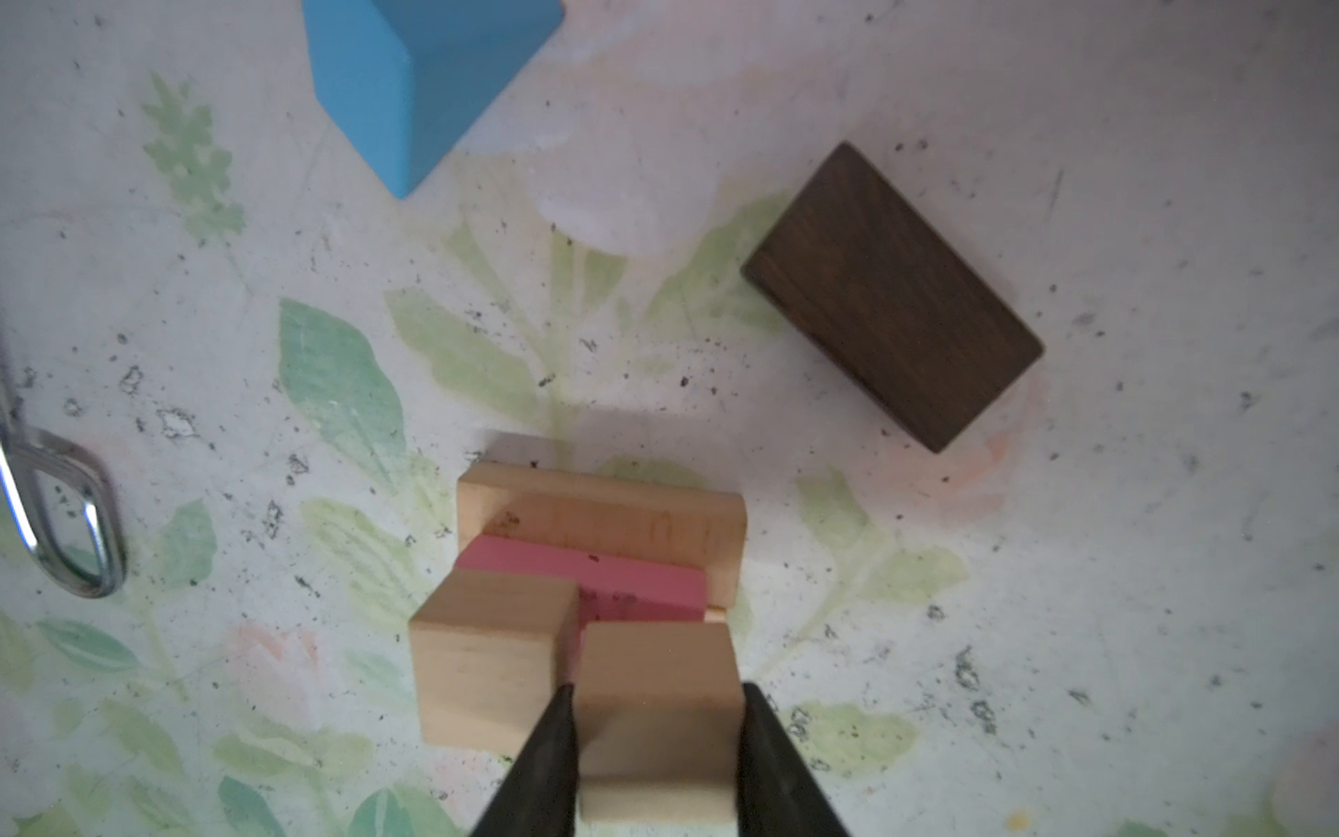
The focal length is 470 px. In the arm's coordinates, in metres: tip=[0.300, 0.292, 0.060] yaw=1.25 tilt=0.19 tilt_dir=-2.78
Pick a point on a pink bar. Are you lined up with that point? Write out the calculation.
Pink bar: pixel (630, 591)
Where the gripper would land: (650, 713)
Gap right in the image ≈ -0.007 m
Gap up in the image ≈ 0.012 m
Image right, in the arm's axes = (cos(yaw), sin(yaw)) = (cos(1.25), sin(1.25)) = (0.315, 0.949)
Image up, in the arm's axes = (-sin(yaw), cos(yaw)) = (-0.949, 0.315)
Move = gap right × image right + gap up × image up = -0.007 × (0.315, 0.949) + 0.012 × (-0.949, 0.315) = (-0.014, -0.003) m
New position = tip + move = (0.300, 0.292) + (-0.014, -0.003) = (0.286, 0.289) m
Distance to move = √((-0.014)² + (-0.003)²) = 0.014 m
Lined up (within 0.02 m)? 0.014 < 0.02, so yes
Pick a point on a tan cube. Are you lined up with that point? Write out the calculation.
Tan cube: pixel (495, 626)
Where the gripper would land: (650, 713)
Gap right in the image ≈ -0.030 m
Gap up in the image ≈ 0.017 m
Image right, in the arm's axes = (cos(yaw), sin(yaw)) = (cos(1.25), sin(1.25)) = (0.315, 0.949)
Image up, in the arm's axes = (-sin(yaw), cos(yaw)) = (-0.949, 0.315)
Move = gap right × image right + gap up × image up = -0.030 × (0.315, 0.949) + 0.017 × (-0.949, 0.315) = (-0.026, -0.023) m
New position = tip + move = (0.300, 0.292) + (-0.026, -0.023) = (0.274, 0.269) m
Distance to move = √((-0.026)² + (-0.023)²) = 0.035 m
Lined up (within 0.02 m)? 0.035 ≥ 0.02, so no
